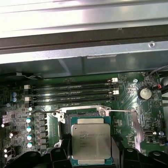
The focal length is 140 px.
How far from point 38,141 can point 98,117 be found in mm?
140

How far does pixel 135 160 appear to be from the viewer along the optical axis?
0.307ft

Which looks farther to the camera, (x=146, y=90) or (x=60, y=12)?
(x=60, y=12)

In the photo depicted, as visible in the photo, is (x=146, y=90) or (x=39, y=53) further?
(x=146, y=90)

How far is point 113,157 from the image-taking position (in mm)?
131

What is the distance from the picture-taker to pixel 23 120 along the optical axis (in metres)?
0.242

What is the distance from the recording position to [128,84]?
24.5 centimetres

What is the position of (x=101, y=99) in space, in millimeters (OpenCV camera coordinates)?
(31, 27, 241)

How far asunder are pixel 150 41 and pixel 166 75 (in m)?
0.194

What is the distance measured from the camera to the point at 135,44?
9.9cm

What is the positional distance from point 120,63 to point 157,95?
0.114 m

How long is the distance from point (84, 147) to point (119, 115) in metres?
0.115

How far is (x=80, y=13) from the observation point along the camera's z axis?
281 mm

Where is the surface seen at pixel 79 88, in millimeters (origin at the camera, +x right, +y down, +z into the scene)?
(-8, 8, 244)

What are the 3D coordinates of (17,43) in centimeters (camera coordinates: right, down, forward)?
(-4.8, -2.9, 9.9)

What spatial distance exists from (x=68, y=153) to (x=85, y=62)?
0.096 m

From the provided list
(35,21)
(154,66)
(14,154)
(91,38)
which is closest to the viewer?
(91,38)

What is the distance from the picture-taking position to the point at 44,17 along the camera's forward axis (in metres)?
0.281

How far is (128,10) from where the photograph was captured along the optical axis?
280 millimetres

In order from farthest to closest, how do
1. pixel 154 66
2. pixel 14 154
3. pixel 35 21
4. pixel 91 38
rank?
pixel 35 21 > pixel 14 154 > pixel 154 66 > pixel 91 38

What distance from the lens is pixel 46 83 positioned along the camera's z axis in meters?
0.246

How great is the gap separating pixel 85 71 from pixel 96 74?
33 mm
